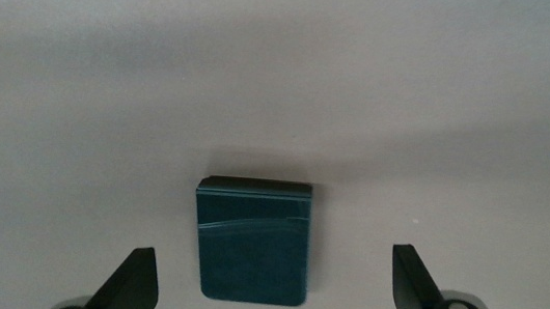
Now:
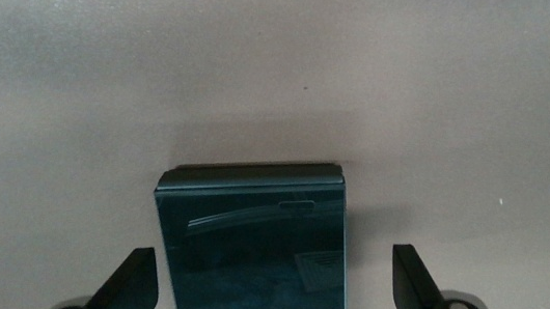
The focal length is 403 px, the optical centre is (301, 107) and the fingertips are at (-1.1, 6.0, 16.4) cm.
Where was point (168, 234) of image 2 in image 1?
[201, 219]
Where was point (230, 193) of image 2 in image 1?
[242, 196]
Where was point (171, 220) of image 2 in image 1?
[204, 209]
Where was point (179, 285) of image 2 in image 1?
[203, 252]
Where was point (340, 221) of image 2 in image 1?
[307, 221]
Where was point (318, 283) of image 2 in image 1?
[288, 260]
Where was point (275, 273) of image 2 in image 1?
[263, 249]
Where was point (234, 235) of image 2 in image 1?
[240, 223]
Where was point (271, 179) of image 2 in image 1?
[267, 191]
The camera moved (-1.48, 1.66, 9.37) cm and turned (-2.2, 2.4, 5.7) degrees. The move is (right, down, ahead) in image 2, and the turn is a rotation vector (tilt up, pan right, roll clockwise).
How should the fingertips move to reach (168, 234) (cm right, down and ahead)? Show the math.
In image 1: (201, 219)
Lens distortion: small
With the camera's turn undone = (201, 219) rotated by (2.2, -2.4, -5.7) degrees = (195, 214)
Parallax in x = 195 - 168 = 27 px
Pixels from centre = 195 - 301 = -106 px
Depth = (focal length * move right - pixels from centre * move ahead) / parallax = (403 * (-1.48) - (-106) * 9.37) / 27 = (-596.44 - (-993.22)) / 27 = 396.78 / 27 = 14.7 cm
Right of the camera = (x - centre x) * depth / focal length = (168 - 301) * 14.7 / 403 = -4.9 cm
Down from the camera = (y - centre y) * depth / focal length = (234 - 107) * 14.7 / 403 = 4.6 cm
From the fingertips = (right, down, depth) - fingertips = (-4.9, 4.6, 14.7) - (-1.1, 6.0, 16.4) = (-3.8, -1.4, -1.7) cm
Between the fingers? maybe
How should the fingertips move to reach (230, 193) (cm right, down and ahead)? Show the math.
In image 1: (242, 196)
Lens distortion: small
With the camera's turn undone = (242, 196) rotated by (2.2, -2.4, -5.7) degrees = (234, 187)
Parallax in y = 187 - 193 = -6 px, too small to triangulate
Depth ≈ 14.4 cm
Right of the camera = (x - centre x) * depth / focal length = (230 - 301) * 14.4 / 403 = -2.5 cm
Down from the camera = (y - centre y) * depth / focal length = (193 - 107) * 14.4 / 403 = 3.1 cm
From the fingertips = (right, down, depth) - fingertips = (-2.5, 3.1, 14.4) - (-1.1, 6.0, 16.4) = (-1.4, -2.9, -2.0) cm
Between the fingers? no
